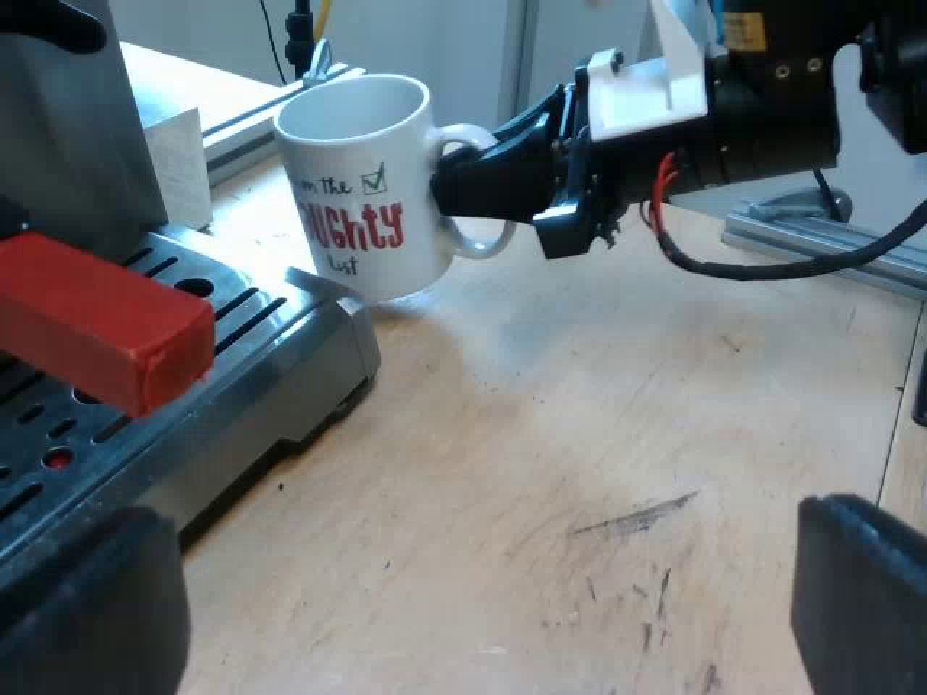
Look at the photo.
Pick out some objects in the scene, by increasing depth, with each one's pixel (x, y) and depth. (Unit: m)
- red rectangular block: [132, 342]; 0.153 m
- silver espresso machine: [296, 349]; 0.384 m

